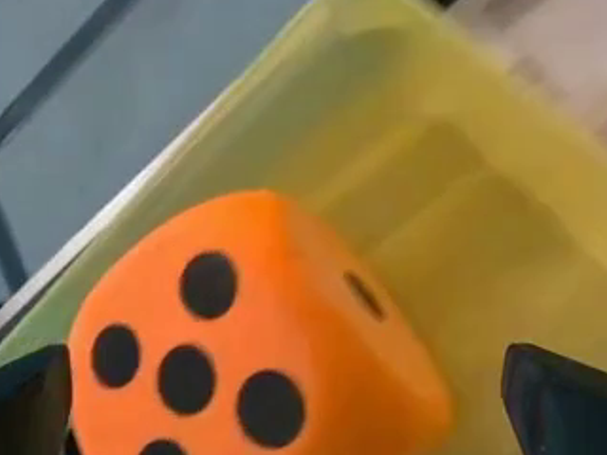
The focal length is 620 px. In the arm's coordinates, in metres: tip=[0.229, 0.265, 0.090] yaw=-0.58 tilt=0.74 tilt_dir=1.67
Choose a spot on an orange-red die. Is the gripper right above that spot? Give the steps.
Orange-red die: pixel (230, 385)
Going straight down, the gripper lands at: (335, 369)
Gap right in the image ~ -0.024 m
Gap up in the image ~ -0.004 m
Image right, in the arm's axes = (cos(yaw), sin(yaw)) = (cos(-0.58), sin(-0.58)) = (0.836, -0.548)
Image up, in the arm's axes = (-sin(yaw), cos(yaw)) = (0.548, 0.836)
Move = gap right * image right + gap up * image up = -0.024 * (0.836, -0.548) + (-0.004) * (0.548, 0.836) = (-0.022, 0.010) m
New position = tip + move = (0.229, 0.265) + (-0.022, 0.010) = (0.207, 0.275) m
Length of the move = sqrt((-0.022)**2 + 0.010**2) = 0.024 m
Lined up (within 0.02 m)? 0.024 >= 0.02, so no
